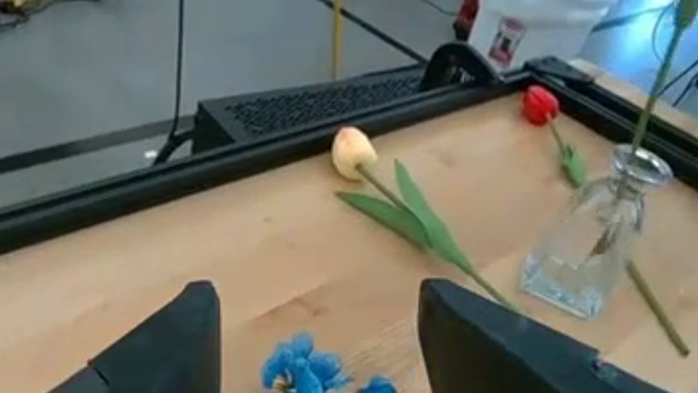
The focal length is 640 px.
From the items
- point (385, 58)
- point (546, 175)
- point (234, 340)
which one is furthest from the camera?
point (385, 58)

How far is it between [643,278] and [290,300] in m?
0.289

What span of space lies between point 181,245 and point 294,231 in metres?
0.083

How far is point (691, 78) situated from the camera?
11.606ft

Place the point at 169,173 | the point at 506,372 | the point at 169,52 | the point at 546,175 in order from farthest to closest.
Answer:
1. the point at 169,52
2. the point at 546,175
3. the point at 169,173
4. the point at 506,372

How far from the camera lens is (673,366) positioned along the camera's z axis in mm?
453

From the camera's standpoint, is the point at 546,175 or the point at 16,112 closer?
the point at 546,175

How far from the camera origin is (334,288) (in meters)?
0.417

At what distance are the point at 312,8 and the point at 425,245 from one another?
3.001 metres

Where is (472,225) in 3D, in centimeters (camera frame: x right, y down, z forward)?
(9.4, 2.3, 52.0)

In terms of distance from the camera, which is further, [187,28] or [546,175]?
[187,28]

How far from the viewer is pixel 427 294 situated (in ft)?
0.344

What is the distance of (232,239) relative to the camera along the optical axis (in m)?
0.427

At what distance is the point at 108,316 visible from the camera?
346 mm

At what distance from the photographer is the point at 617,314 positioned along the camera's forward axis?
482mm

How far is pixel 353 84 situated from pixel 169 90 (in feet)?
4.019

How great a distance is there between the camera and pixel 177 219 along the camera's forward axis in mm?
425

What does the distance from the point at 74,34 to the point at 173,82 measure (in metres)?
0.496

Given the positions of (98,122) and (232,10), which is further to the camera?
(232,10)

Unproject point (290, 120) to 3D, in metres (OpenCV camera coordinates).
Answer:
(-0.107, -0.135, 1.143)

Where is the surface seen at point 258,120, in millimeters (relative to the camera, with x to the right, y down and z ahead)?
(-160, -133, 1112)

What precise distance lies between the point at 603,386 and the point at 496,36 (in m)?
2.594

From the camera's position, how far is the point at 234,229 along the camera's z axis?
43.5 cm
